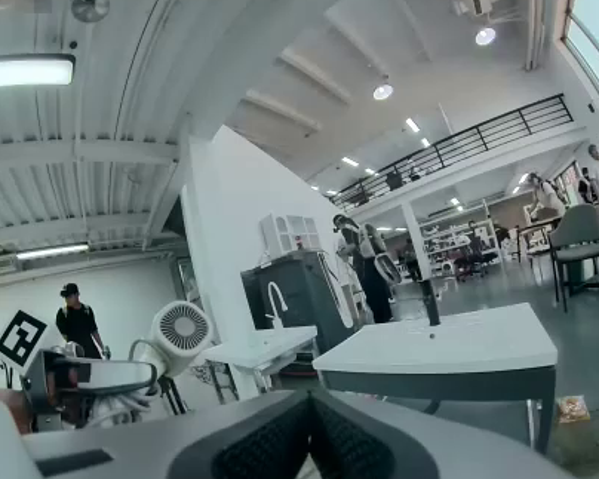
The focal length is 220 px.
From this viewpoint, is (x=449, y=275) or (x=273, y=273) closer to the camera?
(x=273, y=273)

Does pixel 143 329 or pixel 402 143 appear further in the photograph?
pixel 402 143

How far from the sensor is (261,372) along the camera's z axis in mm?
967

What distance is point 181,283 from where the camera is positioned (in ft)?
10.460

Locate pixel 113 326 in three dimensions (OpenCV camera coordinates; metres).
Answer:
(-3.389, 1.412, 3.207)

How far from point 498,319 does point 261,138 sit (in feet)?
26.100

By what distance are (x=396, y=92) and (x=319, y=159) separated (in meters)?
3.337

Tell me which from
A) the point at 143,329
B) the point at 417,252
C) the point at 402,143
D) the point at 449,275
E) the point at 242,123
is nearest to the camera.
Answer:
the point at 143,329

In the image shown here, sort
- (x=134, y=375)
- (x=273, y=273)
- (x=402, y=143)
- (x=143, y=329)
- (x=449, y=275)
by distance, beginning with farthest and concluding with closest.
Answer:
(x=402, y=143) > (x=449, y=275) > (x=143, y=329) > (x=273, y=273) > (x=134, y=375)

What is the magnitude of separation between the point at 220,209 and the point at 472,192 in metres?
7.253

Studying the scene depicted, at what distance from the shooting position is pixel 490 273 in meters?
3.473

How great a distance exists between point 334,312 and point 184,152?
202.2 cm

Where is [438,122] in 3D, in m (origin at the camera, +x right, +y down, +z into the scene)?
(4.689, -4.282, 6.763)

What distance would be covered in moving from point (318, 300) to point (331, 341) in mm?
351

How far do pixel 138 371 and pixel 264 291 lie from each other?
69.08 inches

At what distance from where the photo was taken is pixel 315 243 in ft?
12.240

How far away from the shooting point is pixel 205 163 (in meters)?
1.974

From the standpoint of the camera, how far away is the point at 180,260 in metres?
3.239

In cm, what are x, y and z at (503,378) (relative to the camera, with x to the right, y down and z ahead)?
(46.5, 29.8, 32.4)

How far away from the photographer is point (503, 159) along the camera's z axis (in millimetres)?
4208

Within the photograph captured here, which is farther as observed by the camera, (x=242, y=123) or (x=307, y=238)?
(x=242, y=123)

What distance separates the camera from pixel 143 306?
146.41 inches

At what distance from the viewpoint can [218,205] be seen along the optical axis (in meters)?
1.939
